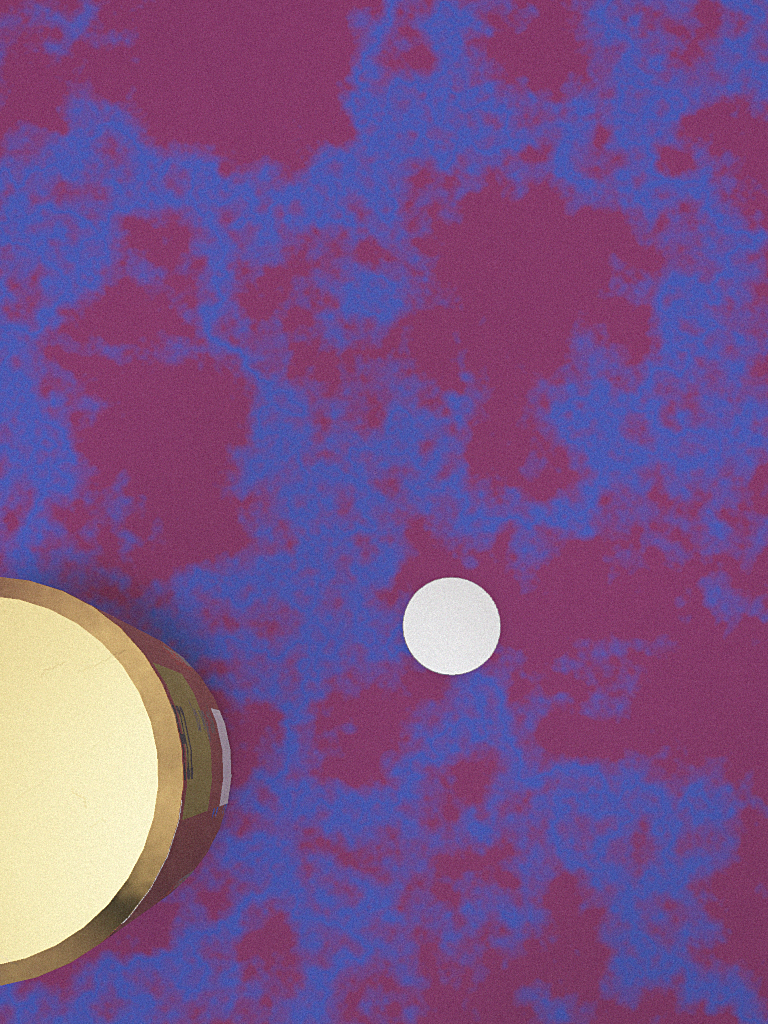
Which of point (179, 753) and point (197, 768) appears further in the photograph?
point (197, 768)

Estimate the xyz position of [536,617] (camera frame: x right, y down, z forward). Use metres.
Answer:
(0.038, 0.026, 0.406)

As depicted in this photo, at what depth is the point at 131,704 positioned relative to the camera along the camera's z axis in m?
0.293

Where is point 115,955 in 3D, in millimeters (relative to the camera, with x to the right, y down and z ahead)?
(-65, 108, 393)

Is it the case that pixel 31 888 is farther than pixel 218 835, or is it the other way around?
pixel 218 835

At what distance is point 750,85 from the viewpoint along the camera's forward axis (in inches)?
16.79

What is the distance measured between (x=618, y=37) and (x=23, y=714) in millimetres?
247

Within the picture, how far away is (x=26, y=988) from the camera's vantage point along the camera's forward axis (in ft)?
1.285

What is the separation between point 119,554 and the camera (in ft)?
1.336

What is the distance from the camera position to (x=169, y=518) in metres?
0.409

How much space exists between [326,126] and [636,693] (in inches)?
6.59

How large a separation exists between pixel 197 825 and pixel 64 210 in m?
0.173

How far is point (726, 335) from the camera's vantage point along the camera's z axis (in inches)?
16.40

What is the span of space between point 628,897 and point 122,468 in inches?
6.51

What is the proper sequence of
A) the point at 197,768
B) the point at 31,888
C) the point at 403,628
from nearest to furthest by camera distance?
the point at 31,888 < the point at 197,768 < the point at 403,628

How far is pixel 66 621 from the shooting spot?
0.967 feet

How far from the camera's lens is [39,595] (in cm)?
29.7
